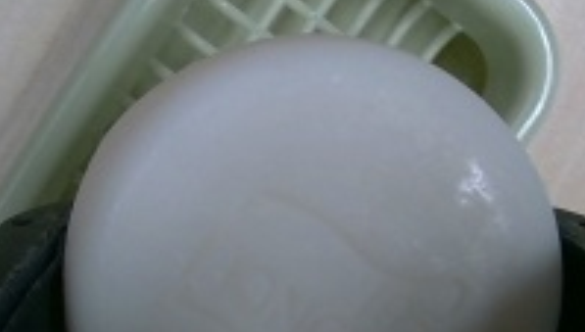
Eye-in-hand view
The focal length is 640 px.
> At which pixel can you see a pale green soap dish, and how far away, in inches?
(515, 27), 6 in
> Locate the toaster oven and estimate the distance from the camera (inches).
Not found.
